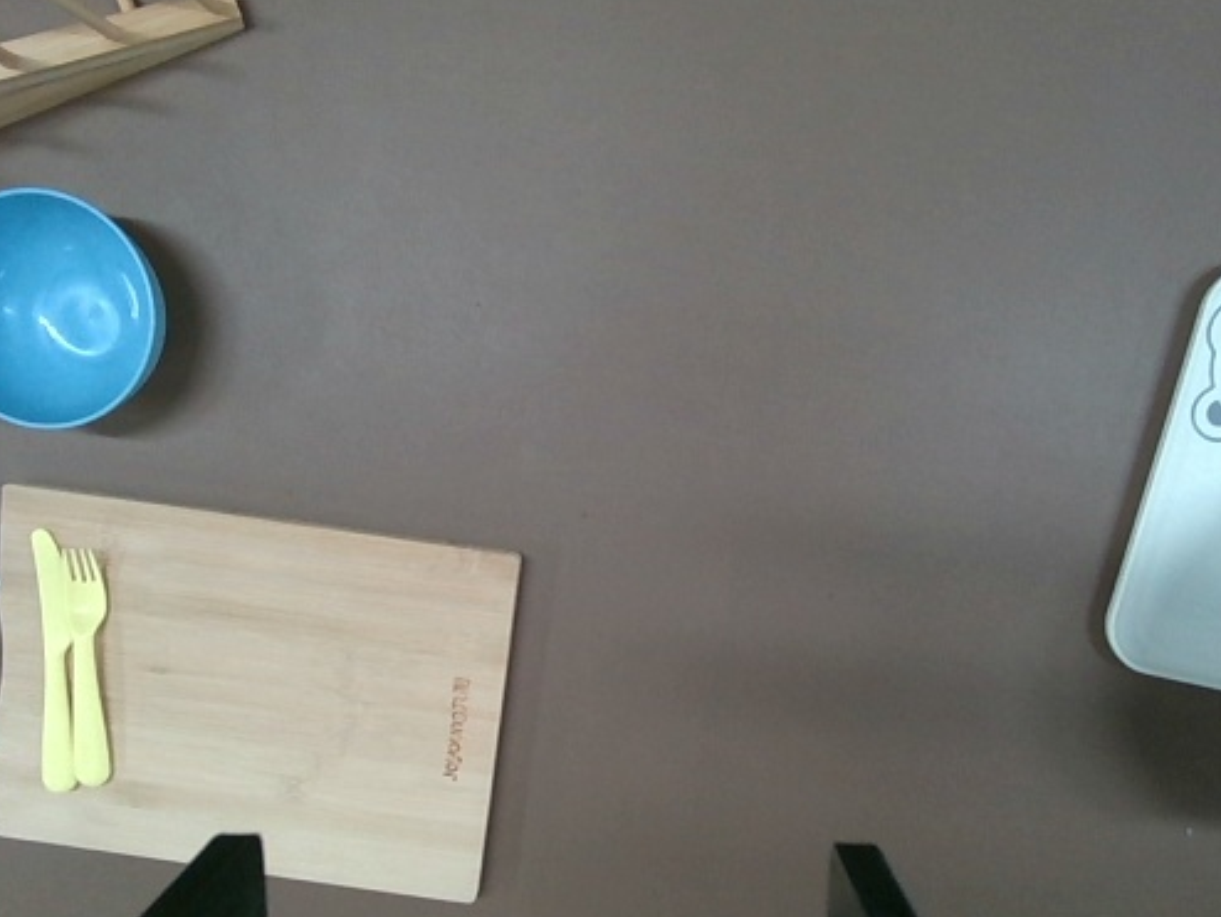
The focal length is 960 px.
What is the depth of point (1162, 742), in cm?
63.3
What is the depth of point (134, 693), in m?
0.616
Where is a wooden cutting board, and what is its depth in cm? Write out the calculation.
Position in the image: (305, 700)
Edge pixels: (0, 661), (499, 730)
Apparent size = sqrt((499 - 0)^2 + (730 - 661)^2) = 504 px
Actual size: about 32.5 cm
Distance = focal length * actual size / apparent size = 960 * 32.5 / 504 = 61.9 cm
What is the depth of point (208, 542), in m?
0.600
